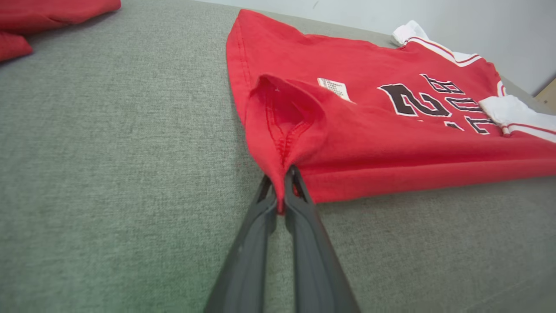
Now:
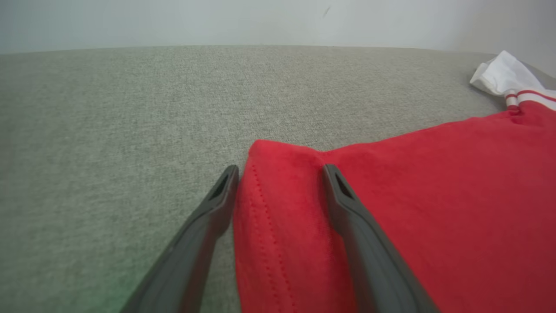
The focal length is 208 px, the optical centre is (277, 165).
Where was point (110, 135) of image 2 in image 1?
[178, 13]
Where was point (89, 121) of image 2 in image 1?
[168, 9]
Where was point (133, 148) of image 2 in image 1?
[188, 17]
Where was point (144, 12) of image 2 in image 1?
out of view
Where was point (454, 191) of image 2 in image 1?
[339, 54]
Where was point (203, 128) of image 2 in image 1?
[220, 18]
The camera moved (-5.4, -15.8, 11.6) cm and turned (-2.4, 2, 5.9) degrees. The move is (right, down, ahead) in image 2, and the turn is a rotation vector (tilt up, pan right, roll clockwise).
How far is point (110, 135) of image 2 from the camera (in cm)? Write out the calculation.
Match in image 1: (178, 13)
Lens distortion: small
Without the rotation = (178, 13) rotated by (2.4, -2, -5.9) degrees = (149, 8)
Disparity in y = 8 - 135 = -127 px
Pixels from centre = 8 - 165 = -157 px
Depth = (focal length · move down - pixels from centre · move ahead) / disparity = (208 · (-15.8) - (-157) · 11.6) / (-127) = (-3286.4 - (-1821.2)) / (-127) = -1465.2 / (-127) = 11.5 cm
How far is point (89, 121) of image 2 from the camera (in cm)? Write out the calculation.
Match in image 1: (168, 9)
Lens distortion: too large to triangulate
Depth by eye ≈ 11.2 cm
